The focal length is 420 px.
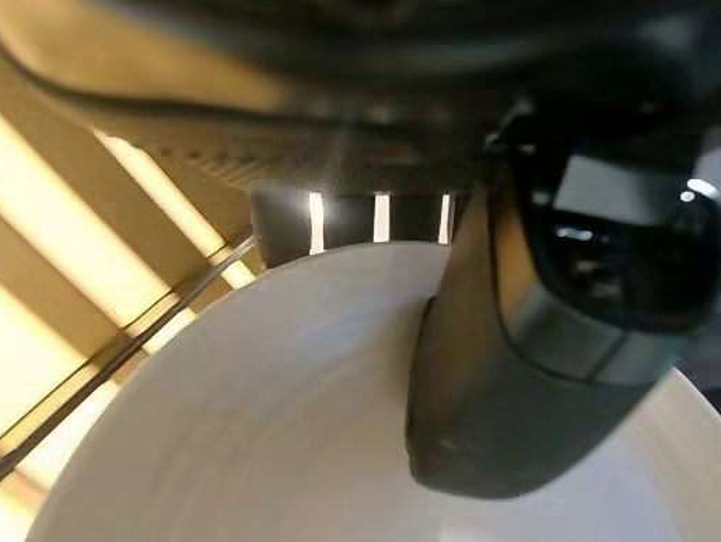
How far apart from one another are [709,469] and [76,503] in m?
0.15

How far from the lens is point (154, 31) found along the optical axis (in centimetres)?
5.3

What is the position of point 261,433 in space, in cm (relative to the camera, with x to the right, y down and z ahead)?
(-2.2, 3.7, 9.6)

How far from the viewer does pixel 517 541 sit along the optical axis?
0.10m

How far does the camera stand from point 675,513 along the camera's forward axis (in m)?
0.10

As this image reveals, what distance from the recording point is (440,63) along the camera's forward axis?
2.02 inches

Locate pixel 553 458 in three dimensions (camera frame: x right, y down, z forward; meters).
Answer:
(0.035, 0.034, 0.072)

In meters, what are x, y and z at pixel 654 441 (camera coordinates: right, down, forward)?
(0.080, 0.047, 0.106)

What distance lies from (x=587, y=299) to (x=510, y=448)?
3.8 centimetres

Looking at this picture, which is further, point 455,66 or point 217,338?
point 217,338

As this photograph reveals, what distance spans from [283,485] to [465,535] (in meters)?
0.05

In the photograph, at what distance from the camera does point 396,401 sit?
10.2cm

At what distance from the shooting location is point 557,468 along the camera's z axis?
75 millimetres

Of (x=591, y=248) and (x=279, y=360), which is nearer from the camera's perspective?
(x=591, y=248)

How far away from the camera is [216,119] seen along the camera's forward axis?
0.06 meters

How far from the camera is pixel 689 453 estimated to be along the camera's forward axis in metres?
0.11

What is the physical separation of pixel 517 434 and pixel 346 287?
4.8 cm

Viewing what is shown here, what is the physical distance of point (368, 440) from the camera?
101mm

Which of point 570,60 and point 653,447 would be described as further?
point 653,447
